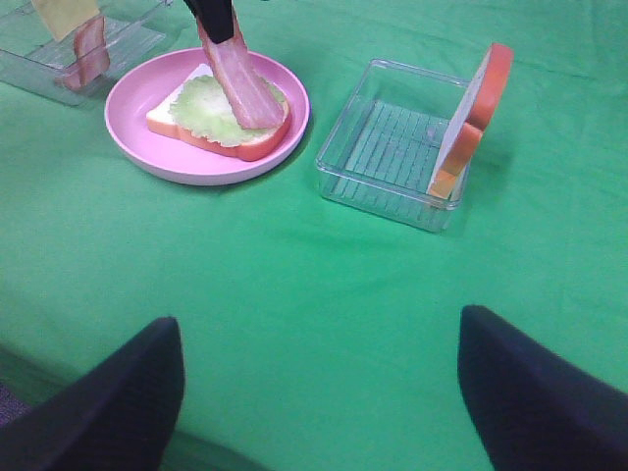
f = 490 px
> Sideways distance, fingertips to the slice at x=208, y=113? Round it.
Left 10 cm.
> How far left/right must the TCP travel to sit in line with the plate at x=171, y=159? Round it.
Left 13 cm.
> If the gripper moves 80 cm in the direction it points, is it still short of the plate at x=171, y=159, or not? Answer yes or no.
No.
